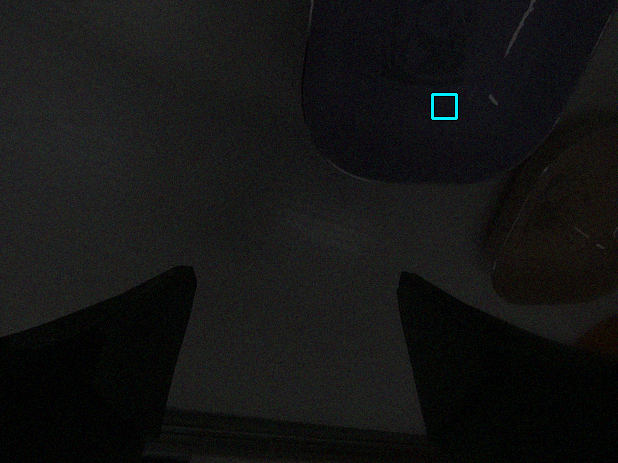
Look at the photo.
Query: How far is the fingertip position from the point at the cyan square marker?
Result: About 14.3 centimeters
